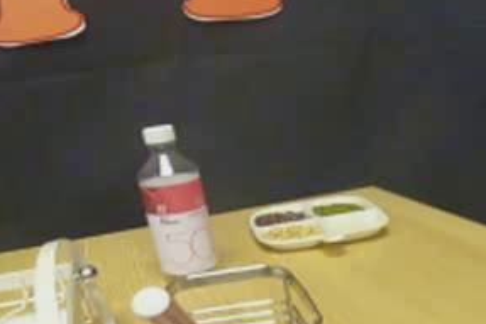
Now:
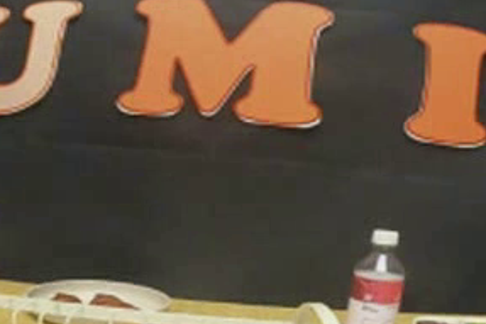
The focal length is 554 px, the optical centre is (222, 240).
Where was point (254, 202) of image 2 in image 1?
[37, 132]
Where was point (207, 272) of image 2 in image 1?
[24, 215]
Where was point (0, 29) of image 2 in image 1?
out of view
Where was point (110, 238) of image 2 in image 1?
out of view
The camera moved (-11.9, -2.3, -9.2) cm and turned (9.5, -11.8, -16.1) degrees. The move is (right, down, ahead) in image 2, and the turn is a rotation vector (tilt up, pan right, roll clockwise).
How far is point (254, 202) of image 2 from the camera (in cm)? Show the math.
Match in image 1: (37, 132)
Lens distortion: too large to triangulate
Estimated depth ≈ 91.8 cm
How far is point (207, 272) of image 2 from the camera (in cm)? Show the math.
Match in image 1: (24, 215)
Lens distortion: too large to triangulate
Estimated depth ≈ 93.3 cm
